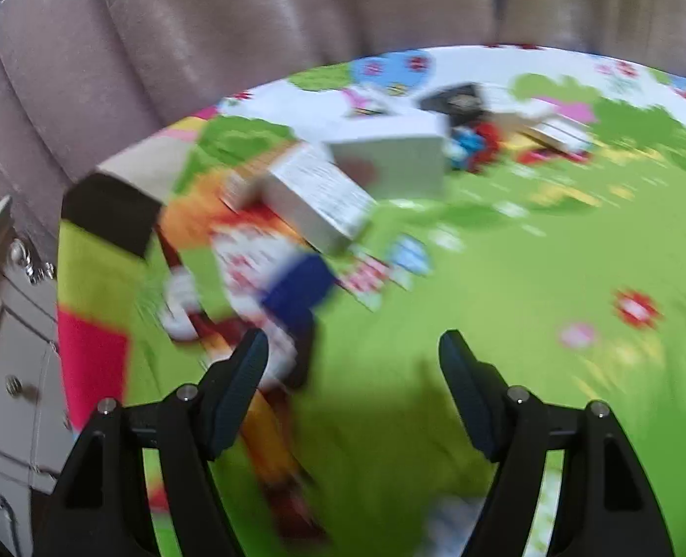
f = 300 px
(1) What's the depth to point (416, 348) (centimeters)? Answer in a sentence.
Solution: Relative to the camera, point (416, 348) sits at a depth of 16.7 cm.
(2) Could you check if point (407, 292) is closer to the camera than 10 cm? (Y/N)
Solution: N
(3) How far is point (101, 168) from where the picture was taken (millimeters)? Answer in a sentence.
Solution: The z-distance from the camera to point (101, 168) is 137 mm.
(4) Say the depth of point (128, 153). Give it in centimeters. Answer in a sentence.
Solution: Point (128, 153) is at a depth of 15.6 cm.
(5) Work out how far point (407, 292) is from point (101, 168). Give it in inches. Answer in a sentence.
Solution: distance from point (407, 292) to point (101, 168) is roughly 8.5 in
